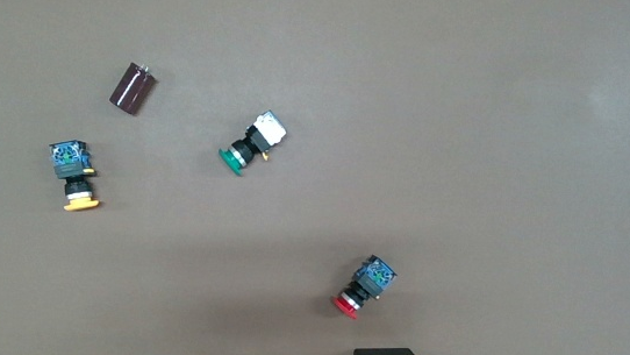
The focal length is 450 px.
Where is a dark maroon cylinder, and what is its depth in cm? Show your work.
Location: (136, 84)
Edges: (121, 109), (146, 67)
Size in the image = sqrt((146 - 121)^2 + (109 - 67)^2) = 49 px
Real size ≈ 5.5 cm
Depth = focal length * real size / size in the image = 450 * 5.5 / 49 = 50.5 cm
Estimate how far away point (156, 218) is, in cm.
55.6
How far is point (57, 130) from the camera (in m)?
0.535
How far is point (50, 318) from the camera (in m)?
0.573
